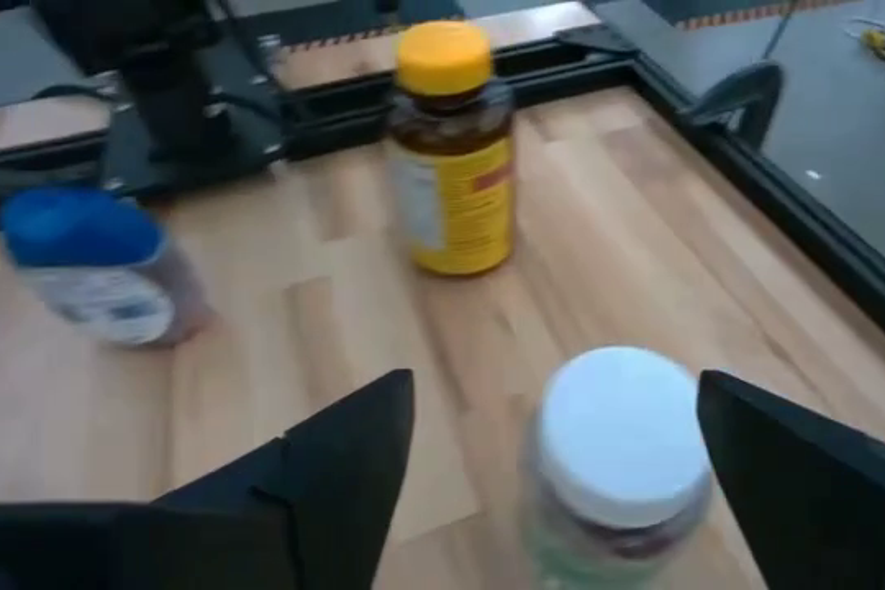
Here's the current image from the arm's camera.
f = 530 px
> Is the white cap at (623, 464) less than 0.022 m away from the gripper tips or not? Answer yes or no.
No.
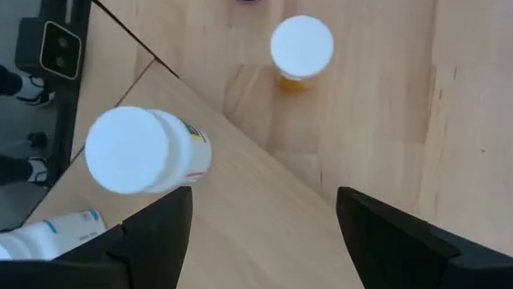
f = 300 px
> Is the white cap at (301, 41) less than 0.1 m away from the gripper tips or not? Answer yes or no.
No.
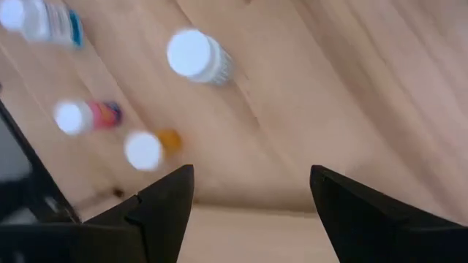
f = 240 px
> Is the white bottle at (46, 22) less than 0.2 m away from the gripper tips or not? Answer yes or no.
No.
